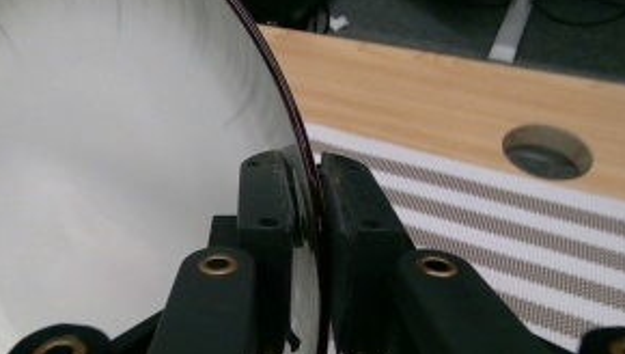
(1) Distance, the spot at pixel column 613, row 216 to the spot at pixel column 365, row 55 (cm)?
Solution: 20.4 centimetres
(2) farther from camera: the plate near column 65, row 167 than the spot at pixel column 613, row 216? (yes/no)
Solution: no
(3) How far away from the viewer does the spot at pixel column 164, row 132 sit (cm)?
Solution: 12.8 centimetres
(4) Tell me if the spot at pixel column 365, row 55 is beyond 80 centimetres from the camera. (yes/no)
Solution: no
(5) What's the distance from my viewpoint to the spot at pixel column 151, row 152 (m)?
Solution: 0.132 metres
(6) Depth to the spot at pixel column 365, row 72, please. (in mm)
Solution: 366 millimetres
